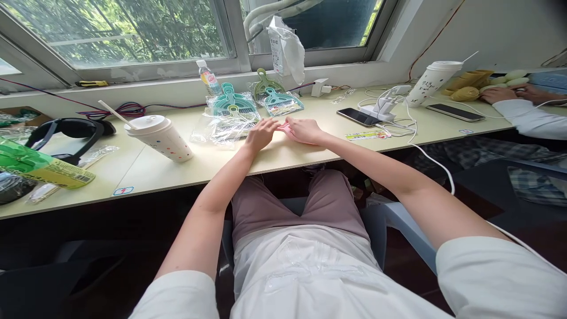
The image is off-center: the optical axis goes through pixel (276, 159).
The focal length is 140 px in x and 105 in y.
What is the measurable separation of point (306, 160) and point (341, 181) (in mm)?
287

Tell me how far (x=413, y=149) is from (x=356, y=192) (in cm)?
50.7

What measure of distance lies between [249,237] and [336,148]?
1.268ft

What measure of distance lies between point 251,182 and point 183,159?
0.931 feet

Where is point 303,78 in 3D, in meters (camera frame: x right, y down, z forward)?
(0.122, -0.481, 0.626)

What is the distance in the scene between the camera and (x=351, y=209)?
0.46 m

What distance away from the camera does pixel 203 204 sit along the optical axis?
259mm

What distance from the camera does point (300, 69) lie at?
23.38 inches

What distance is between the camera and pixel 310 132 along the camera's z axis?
344 mm

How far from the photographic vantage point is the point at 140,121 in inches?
12.13

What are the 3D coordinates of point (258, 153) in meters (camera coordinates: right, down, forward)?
(-0.048, -0.023, 0.388)

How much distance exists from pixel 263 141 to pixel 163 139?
23.1 centimetres

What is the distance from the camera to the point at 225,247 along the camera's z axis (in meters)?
0.42

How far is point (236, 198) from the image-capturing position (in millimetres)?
531

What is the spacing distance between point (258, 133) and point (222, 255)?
0.48m

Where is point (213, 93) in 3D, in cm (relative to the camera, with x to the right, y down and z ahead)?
(-26.4, -37.9, 59.9)

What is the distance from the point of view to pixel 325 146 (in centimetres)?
31.7

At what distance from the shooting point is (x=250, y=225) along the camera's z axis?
0.43 metres
